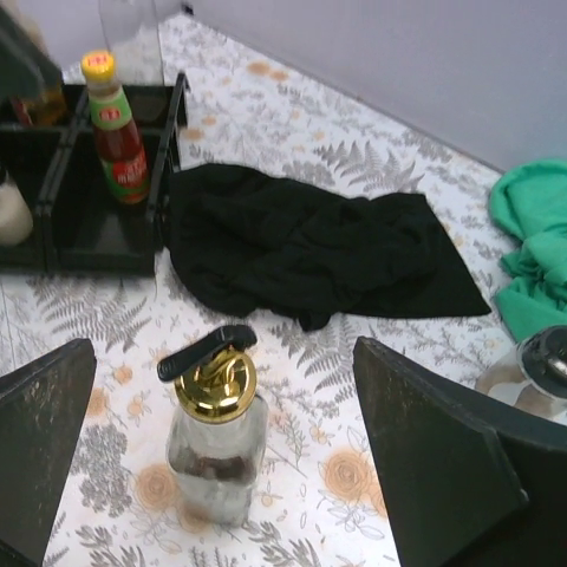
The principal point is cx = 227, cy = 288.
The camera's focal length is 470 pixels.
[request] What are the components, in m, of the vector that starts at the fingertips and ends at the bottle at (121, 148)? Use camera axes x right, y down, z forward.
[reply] [-0.115, -0.173, 0.357]
